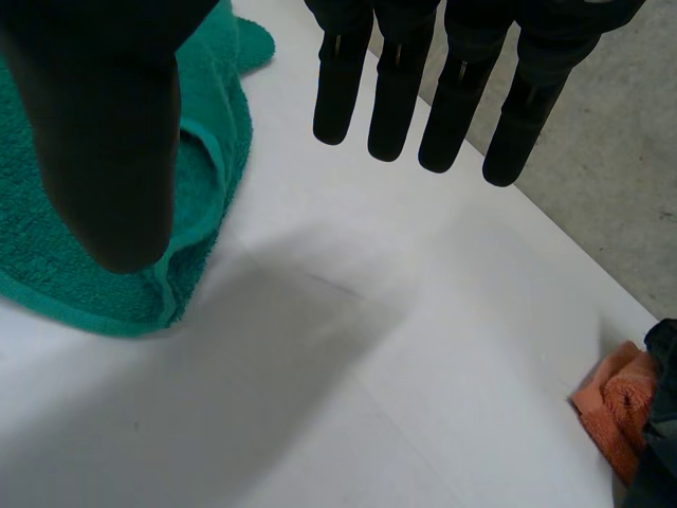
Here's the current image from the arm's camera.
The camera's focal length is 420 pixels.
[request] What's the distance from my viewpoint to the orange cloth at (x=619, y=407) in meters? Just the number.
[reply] 0.293
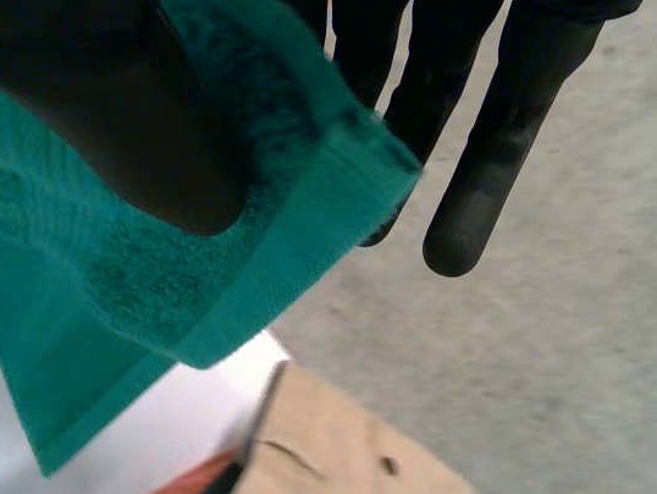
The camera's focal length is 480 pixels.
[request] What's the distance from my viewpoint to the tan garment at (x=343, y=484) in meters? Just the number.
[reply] 0.337
